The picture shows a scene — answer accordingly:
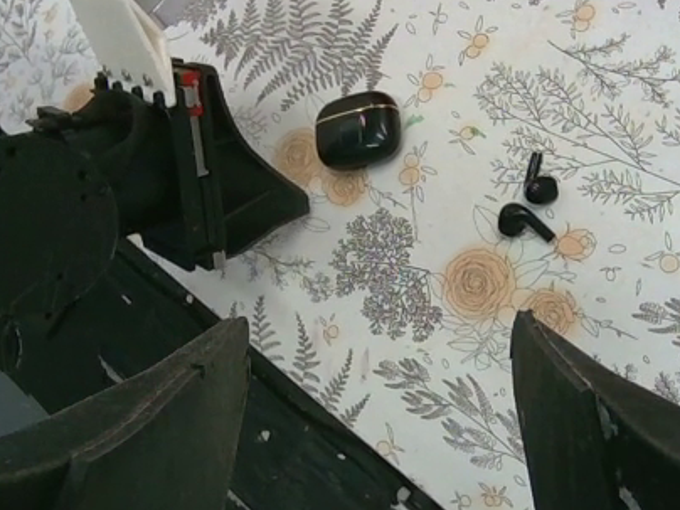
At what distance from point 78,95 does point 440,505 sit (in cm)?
41.8

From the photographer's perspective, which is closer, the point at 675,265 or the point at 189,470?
the point at 189,470

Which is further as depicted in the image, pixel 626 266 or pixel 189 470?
pixel 626 266

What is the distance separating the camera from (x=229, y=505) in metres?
0.399

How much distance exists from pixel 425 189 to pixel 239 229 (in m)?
0.109

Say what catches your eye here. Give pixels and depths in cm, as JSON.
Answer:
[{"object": "case", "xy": [359, 128], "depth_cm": 38.5}]

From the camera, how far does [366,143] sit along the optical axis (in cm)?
38.3

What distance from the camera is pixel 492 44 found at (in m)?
0.383

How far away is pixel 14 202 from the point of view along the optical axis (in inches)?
8.20

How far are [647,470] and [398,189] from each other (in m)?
0.327

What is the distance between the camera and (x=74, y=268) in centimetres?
22.3

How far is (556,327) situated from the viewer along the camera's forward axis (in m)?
0.334

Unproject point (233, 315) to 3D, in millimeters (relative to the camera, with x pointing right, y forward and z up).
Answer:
(-67, 427, -38)

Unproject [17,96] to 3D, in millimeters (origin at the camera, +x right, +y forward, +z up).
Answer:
(-273, 576, 135)

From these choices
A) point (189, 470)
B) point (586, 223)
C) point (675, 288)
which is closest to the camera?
point (189, 470)

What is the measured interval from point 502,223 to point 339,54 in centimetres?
16.7

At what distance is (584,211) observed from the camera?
1.111 ft

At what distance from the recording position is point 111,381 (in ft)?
1.519
